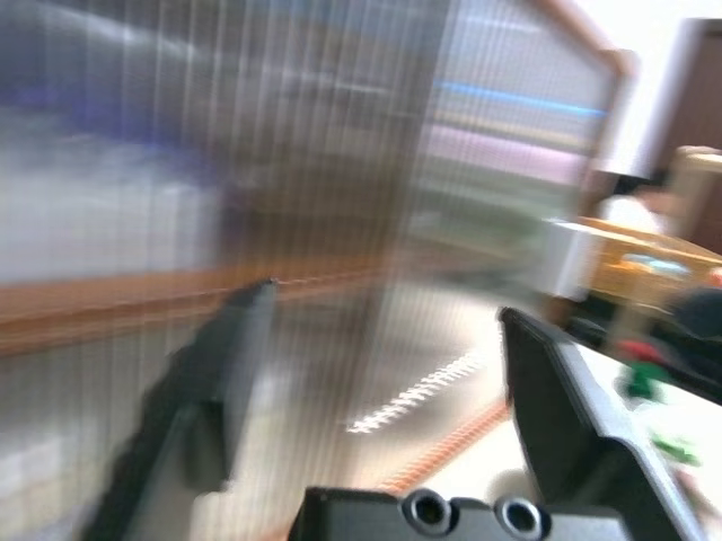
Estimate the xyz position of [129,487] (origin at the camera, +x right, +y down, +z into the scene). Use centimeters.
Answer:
(-3.0, 2.8, 5.7)

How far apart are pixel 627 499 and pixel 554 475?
0.018m

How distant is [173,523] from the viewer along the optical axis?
6.7 cm

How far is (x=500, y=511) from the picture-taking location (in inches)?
2.47

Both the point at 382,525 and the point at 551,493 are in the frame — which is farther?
the point at 551,493

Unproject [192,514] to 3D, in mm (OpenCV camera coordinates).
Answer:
(-29, 42, 76)

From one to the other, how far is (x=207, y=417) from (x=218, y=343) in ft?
0.058

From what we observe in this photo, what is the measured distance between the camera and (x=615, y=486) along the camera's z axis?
0.245ft

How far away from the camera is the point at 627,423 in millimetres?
79

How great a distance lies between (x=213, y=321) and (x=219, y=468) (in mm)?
29

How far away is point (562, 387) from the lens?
84mm

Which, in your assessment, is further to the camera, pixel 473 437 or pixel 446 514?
pixel 473 437

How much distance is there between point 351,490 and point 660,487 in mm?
48

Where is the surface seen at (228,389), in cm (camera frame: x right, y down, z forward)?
(-2.3, 2.0, 7.6)

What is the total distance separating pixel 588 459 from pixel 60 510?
0.215 m

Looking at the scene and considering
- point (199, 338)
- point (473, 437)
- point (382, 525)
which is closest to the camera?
point (382, 525)

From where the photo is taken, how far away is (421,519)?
5.9 centimetres

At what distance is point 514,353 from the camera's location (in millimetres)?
108

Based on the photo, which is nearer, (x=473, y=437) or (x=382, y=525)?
(x=382, y=525)

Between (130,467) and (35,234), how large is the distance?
13.6 centimetres

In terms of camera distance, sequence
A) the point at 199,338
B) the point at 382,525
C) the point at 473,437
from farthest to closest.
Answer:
1. the point at 473,437
2. the point at 199,338
3. the point at 382,525

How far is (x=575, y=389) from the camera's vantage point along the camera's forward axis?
8.3 cm

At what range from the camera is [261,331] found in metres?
0.105
